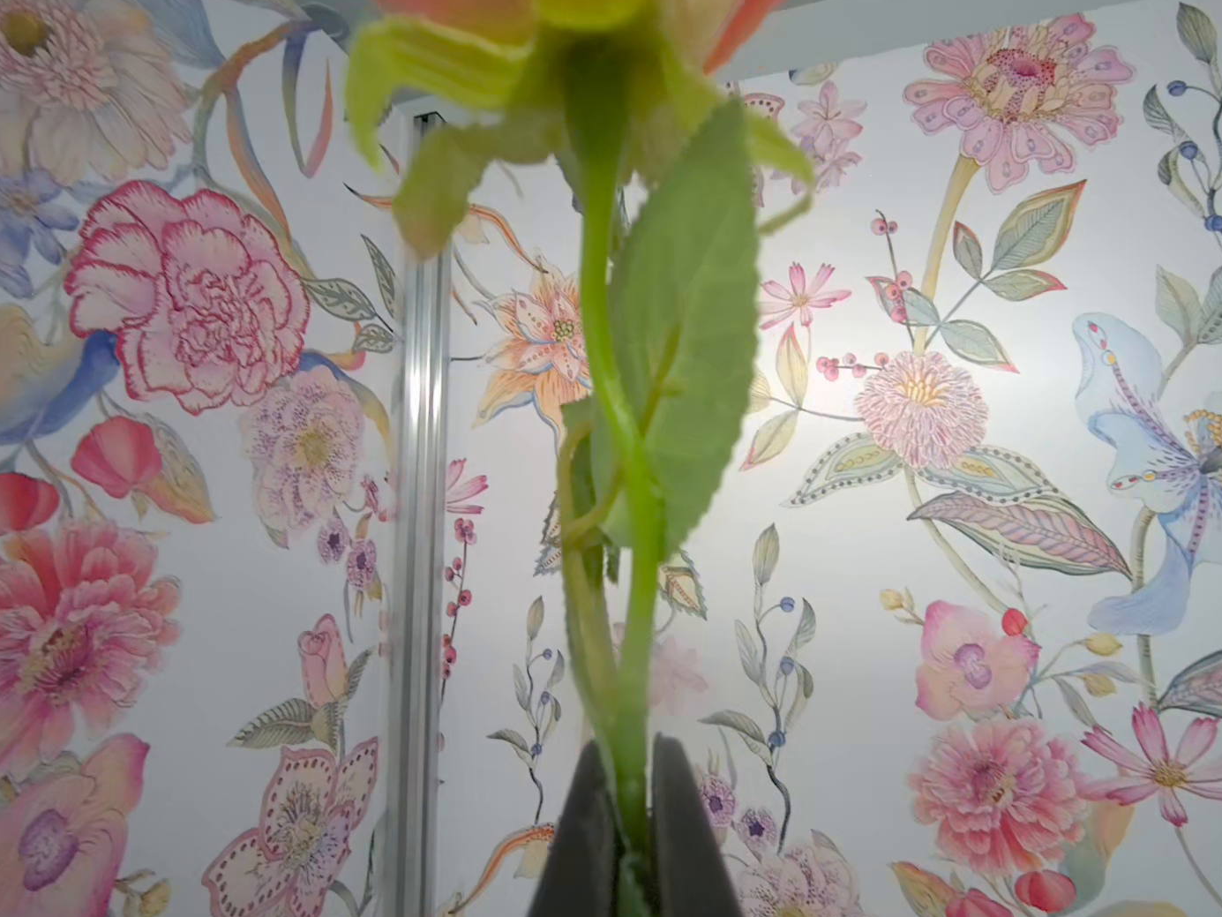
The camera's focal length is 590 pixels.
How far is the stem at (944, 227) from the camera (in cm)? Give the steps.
Real size ≈ 11.7 cm
Edge pixels: (922, 291), (969, 158)
Size in the image = sqrt((969 - 922)^2 + (291 - 158)^2) = 141 px
Distance = focal length * real size / size in the image = 590 * 11.7 / 141 = 49.0 cm
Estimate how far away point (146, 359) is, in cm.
37.3
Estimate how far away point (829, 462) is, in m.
0.520
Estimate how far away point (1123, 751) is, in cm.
43.8
